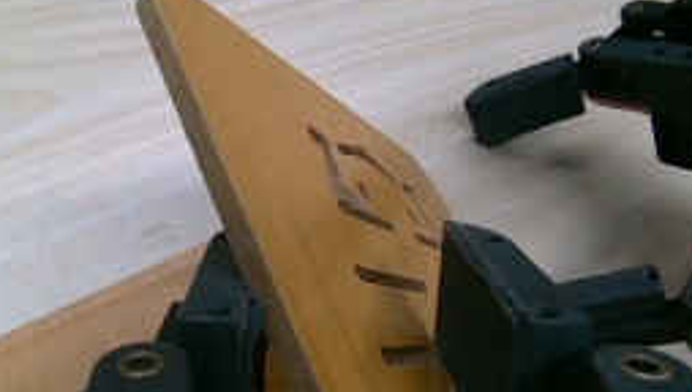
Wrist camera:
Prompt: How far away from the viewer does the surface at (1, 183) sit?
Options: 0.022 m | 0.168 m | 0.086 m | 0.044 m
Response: 0.168 m

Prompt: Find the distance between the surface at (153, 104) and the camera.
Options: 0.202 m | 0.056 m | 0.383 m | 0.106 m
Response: 0.202 m

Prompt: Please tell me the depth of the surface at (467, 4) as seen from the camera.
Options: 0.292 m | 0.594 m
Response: 0.292 m

